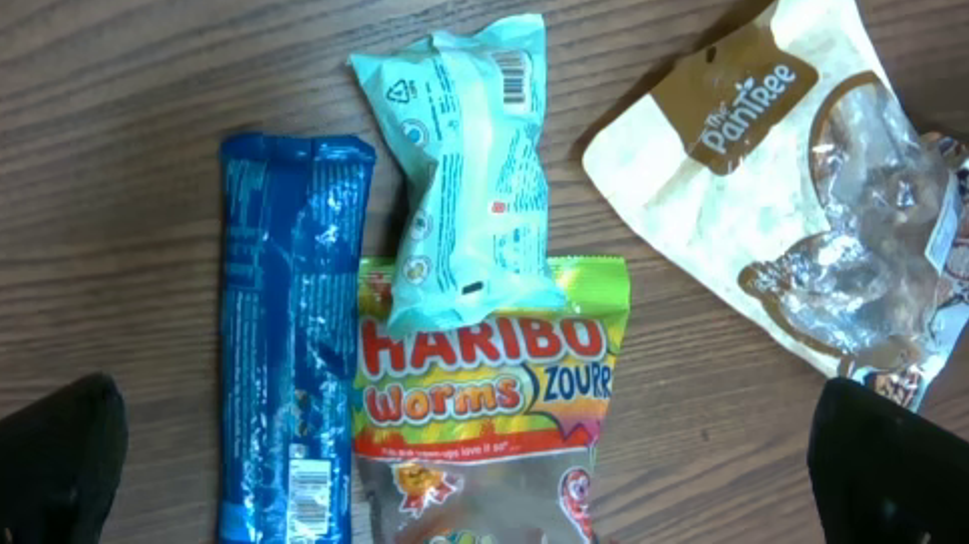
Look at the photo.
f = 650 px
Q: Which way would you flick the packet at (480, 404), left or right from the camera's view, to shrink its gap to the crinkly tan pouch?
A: right
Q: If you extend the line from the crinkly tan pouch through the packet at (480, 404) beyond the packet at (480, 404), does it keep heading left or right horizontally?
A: left
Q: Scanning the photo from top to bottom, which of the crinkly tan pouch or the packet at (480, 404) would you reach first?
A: the crinkly tan pouch
